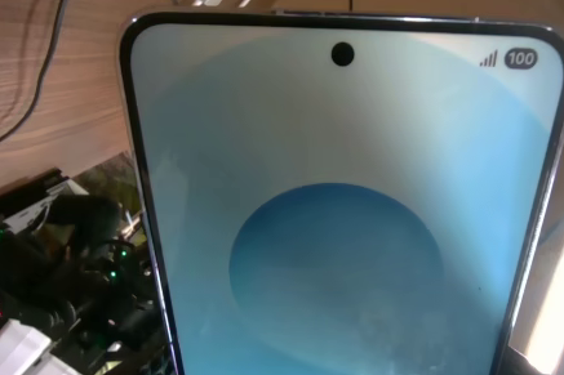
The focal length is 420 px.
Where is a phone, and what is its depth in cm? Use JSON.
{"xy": [347, 134], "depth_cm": 7.1}
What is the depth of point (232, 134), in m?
0.072
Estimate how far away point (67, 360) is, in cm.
46.1
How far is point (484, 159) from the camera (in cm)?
7.2
